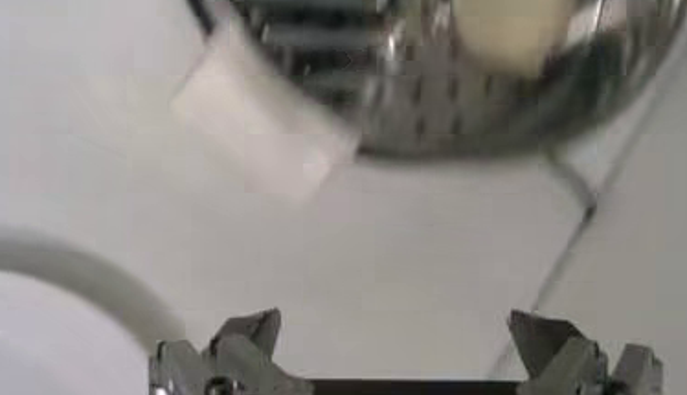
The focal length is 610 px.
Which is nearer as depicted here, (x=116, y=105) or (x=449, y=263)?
(x=116, y=105)

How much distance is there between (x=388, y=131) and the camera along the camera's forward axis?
360 mm

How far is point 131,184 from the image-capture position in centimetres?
45.8

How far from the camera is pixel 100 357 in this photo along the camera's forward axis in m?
0.440

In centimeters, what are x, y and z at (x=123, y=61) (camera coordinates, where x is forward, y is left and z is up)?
(45.2, 16.1, 10.0)

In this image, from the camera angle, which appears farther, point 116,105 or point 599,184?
point 599,184

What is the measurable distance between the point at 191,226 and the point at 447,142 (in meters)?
0.214

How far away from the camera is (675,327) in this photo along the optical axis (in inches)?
24.38

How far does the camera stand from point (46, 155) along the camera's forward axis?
0.441 meters

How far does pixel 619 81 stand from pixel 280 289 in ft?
0.982

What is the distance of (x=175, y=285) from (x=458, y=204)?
24.9cm

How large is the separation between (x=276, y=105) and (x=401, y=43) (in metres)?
0.107

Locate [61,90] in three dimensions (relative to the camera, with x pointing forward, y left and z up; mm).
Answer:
(441, 201, 76)

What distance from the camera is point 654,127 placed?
59.7 cm

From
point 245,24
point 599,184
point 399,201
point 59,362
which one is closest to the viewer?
point 245,24

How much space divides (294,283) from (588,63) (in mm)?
279

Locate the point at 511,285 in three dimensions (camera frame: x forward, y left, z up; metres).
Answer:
(0.565, -0.157, -0.082)

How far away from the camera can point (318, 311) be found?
50.7cm

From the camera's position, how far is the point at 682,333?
24.49 inches

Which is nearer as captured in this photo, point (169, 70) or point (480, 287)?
point (169, 70)

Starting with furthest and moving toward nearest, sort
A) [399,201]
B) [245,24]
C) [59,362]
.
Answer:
[399,201]
[59,362]
[245,24]

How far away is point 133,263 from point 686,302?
54.3cm

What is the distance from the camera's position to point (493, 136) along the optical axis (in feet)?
1.180
